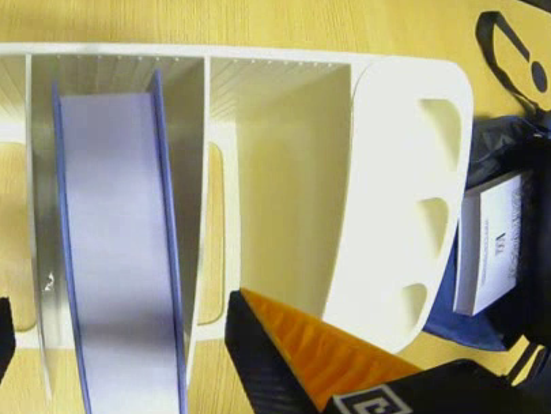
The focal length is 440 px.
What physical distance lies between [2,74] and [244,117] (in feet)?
0.722

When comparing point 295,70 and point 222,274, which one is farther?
point 222,274

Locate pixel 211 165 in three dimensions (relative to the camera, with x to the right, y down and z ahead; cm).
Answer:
(-5.9, -4.3, 39.1)

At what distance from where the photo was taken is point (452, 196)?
0.923 feet

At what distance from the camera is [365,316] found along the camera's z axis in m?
0.291

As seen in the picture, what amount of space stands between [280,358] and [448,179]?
0.674 feet

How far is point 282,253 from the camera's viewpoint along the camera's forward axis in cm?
33.3

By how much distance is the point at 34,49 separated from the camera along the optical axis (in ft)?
0.485

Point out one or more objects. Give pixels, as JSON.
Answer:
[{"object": "blue-edged book", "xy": [120, 239]}]

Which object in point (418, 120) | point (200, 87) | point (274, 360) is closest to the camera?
point (274, 360)

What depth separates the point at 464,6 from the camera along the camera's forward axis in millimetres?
531

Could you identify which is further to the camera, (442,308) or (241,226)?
(442,308)

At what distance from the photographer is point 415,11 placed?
49.1 cm

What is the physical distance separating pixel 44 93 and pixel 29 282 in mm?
237

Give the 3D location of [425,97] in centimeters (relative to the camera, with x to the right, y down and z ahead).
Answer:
(9.3, -6.6, 24.1)

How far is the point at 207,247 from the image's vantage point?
403 millimetres

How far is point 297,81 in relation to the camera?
0.802ft

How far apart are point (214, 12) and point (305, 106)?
0.198m
